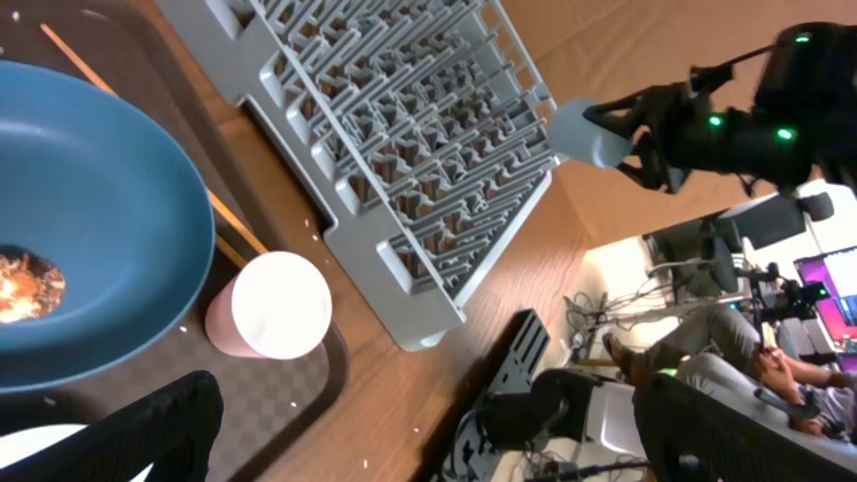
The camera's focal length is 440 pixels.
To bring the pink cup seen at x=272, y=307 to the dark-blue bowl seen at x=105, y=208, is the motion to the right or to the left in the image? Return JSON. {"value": "left"}
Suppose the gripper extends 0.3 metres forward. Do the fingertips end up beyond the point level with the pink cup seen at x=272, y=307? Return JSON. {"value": true}
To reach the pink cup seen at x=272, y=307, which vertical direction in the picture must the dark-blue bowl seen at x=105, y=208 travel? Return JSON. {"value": "down"}
